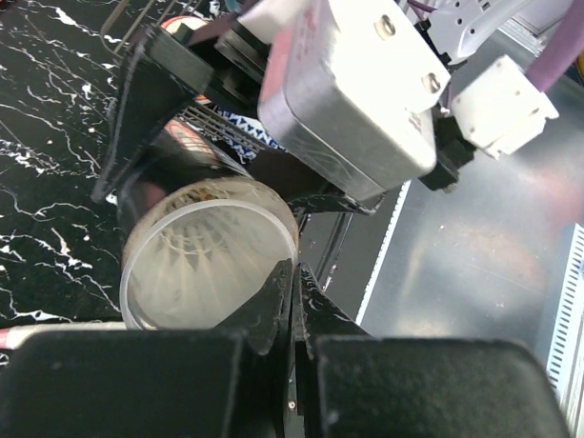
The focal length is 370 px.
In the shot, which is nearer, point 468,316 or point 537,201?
point 468,316

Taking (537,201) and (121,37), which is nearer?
(121,37)

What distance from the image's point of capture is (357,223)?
0.544 meters

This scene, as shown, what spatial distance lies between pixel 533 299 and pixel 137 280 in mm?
667

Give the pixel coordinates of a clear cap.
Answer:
(205,264)

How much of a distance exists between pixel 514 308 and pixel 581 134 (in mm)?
381

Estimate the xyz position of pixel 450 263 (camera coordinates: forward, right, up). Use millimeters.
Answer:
(577, 248, -70)

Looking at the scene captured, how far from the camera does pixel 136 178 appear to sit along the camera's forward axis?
16.5cm

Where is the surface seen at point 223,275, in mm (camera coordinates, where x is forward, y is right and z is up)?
(162, -30, -25)

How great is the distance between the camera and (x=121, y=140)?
16.0 cm

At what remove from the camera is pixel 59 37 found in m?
0.474

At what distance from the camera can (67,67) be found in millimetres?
470

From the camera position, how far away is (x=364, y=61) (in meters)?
0.080

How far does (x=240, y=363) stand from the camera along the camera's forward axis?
0.129ft

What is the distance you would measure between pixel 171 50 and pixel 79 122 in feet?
1.392

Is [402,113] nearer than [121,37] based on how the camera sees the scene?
Yes

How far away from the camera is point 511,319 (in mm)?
591

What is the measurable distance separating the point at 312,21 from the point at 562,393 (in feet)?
2.457
